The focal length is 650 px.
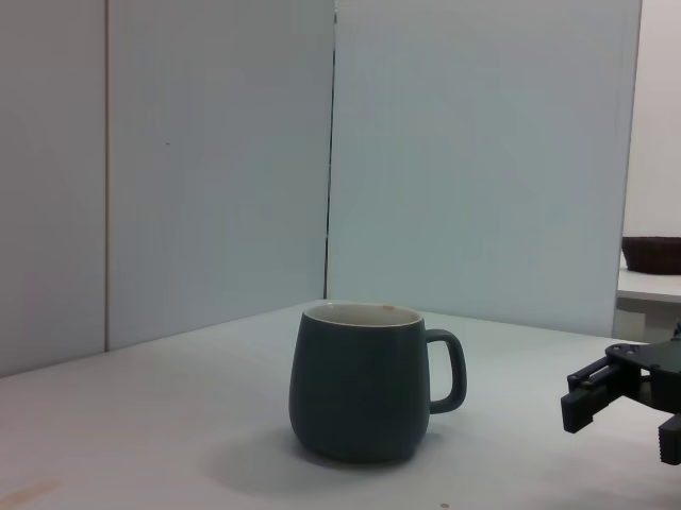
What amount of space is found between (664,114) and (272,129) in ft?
3.908

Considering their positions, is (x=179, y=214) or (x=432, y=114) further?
(x=432, y=114)

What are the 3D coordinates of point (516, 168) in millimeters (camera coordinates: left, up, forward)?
(-226, 111, 802)

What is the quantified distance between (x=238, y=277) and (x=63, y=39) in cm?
32.7

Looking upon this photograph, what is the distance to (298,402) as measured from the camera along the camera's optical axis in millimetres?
418

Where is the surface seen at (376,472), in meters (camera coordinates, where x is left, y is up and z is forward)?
(-0.026, -0.128, 0.389)

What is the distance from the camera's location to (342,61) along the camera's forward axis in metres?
0.904

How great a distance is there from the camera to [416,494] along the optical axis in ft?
1.187

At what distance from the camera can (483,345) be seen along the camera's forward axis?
0.705 m

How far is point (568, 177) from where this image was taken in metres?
0.774

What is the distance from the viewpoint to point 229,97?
73.6 cm

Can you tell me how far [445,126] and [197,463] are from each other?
0.581 m

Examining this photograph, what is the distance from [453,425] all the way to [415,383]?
77 mm

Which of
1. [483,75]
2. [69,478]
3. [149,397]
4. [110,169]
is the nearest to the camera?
[69,478]

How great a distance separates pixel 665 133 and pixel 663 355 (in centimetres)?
140.1

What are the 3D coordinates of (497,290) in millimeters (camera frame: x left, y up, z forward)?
(-208, -42, 826)

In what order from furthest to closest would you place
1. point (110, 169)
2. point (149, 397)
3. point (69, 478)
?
point (110, 169), point (149, 397), point (69, 478)

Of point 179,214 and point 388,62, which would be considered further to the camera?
point 388,62

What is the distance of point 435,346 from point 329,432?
314 mm

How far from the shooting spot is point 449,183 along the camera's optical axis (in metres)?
0.844

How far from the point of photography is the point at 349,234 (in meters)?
0.920

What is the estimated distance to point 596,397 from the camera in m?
0.388

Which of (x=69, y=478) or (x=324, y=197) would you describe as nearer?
(x=69, y=478)
